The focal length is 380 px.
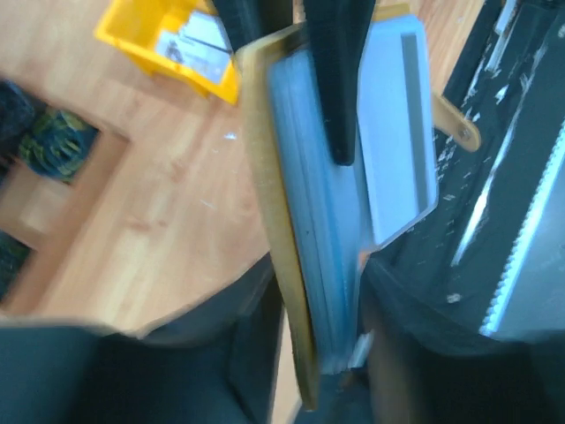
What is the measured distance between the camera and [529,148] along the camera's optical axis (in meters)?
0.42

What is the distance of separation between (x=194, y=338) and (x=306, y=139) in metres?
0.05

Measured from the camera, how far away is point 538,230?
40.3 centimetres

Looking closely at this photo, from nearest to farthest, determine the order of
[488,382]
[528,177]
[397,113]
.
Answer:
[488,382] → [397,113] → [528,177]

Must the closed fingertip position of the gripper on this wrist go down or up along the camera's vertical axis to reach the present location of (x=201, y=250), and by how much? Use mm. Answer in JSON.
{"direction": "down", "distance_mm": 29}

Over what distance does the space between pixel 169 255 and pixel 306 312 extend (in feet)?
1.39

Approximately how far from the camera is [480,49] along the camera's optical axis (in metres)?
0.45

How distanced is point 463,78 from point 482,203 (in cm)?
16.0

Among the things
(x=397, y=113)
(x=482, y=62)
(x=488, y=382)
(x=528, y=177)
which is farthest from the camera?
(x=482, y=62)

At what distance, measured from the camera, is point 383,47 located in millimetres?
144

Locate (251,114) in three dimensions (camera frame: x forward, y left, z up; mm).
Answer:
(85, 7, 21)

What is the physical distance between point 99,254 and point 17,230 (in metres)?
0.10

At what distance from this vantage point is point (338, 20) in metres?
0.08

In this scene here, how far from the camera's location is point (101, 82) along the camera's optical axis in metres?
0.57

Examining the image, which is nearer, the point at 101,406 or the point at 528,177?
the point at 101,406

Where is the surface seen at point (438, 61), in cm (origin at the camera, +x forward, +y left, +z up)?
(46.2, -19.6, 19.0)

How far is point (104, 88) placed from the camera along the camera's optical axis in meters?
0.56

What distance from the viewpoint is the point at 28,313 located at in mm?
519

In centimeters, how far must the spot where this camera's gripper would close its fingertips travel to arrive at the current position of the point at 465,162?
36.1

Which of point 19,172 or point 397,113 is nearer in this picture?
point 397,113

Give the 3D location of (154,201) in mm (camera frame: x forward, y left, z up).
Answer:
(520, 167, 13)

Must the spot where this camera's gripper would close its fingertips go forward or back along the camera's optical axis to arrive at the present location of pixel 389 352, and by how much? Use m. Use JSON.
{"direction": "back", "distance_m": 0.069}

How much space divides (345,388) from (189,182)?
0.32m

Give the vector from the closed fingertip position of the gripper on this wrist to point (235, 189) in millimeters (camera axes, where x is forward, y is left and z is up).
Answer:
(348, 74, 49)

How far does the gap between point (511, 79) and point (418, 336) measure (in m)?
0.48

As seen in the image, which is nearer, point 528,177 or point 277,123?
point 277,123

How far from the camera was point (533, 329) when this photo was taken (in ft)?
1.27
